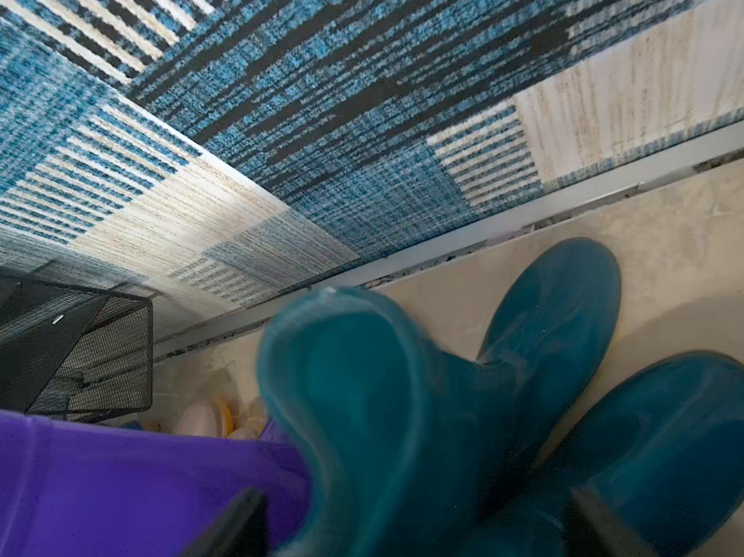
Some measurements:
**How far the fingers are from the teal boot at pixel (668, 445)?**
That's about 18.9 centimetres.

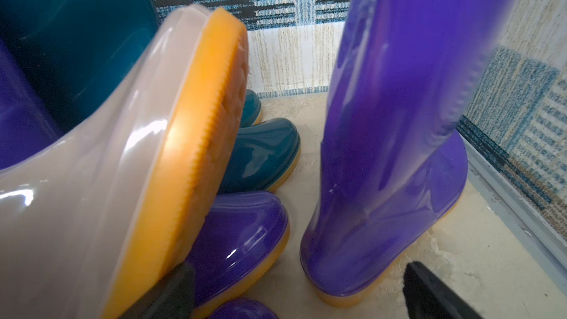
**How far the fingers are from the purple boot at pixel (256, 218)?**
That's about 8.2 centimetres.

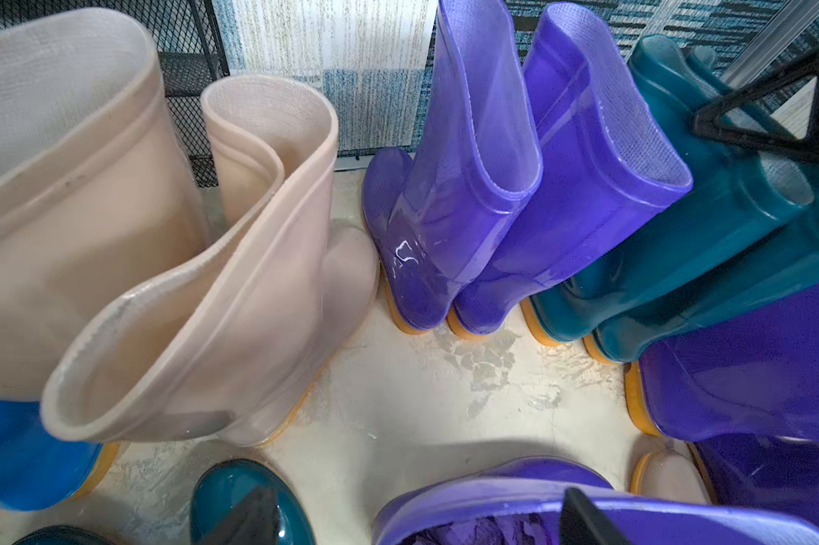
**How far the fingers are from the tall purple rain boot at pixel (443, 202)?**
That's about 17.8 centimetres.

